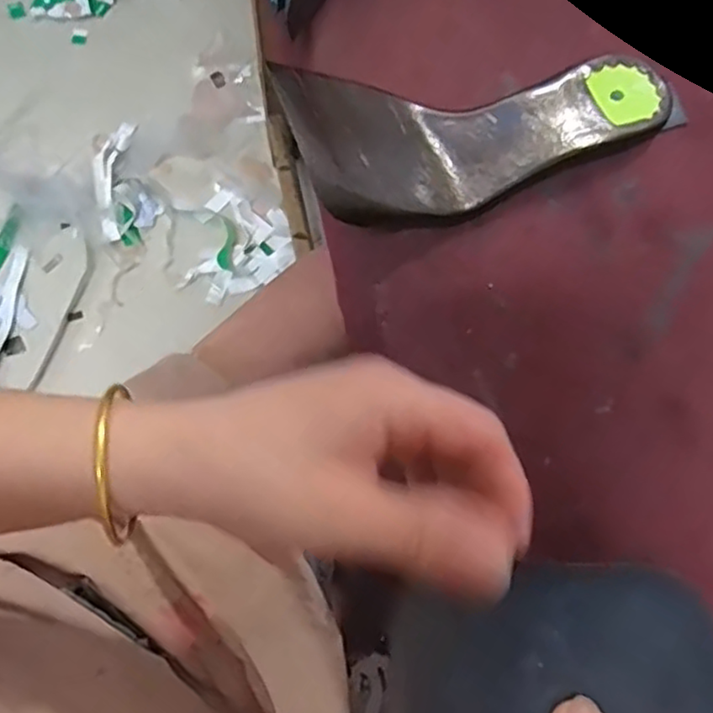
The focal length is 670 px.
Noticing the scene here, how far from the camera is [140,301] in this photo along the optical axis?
3.509 ft

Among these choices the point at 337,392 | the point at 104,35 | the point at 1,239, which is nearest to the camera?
the point at 337,392

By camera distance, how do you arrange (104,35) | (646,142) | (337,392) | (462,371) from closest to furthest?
1. (337,392)
2. (462,371)
3. (646,142)
4. (104,35)

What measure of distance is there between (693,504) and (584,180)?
19.1cm

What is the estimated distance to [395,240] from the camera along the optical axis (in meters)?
0.379

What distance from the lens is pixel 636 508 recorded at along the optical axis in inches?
13.87

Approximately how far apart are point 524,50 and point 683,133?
0.109 metres

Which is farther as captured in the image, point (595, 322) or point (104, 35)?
point (104, 35)

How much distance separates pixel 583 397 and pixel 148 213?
2.953 ft

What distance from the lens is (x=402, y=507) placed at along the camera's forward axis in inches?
7.80

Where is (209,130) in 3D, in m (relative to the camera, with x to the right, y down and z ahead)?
(-0.245, -0.377, 1.119)

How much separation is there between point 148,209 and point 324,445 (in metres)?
0.981

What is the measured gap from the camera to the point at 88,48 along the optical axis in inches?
46.06

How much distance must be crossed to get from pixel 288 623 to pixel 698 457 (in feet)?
0.856

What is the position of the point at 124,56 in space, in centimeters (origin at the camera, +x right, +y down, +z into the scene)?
(-41.0, -53.0, 118.6)

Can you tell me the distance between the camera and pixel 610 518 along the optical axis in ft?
1.156

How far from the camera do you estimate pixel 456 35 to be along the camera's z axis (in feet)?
1.367

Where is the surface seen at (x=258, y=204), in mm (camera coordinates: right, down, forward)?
(-163, -252, 1112)

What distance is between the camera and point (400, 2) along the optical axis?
0.419 meters

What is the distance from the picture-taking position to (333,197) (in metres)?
0.319

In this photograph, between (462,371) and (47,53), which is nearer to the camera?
(462,371)

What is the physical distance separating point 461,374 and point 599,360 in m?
0.078

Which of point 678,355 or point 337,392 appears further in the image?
point 678,355
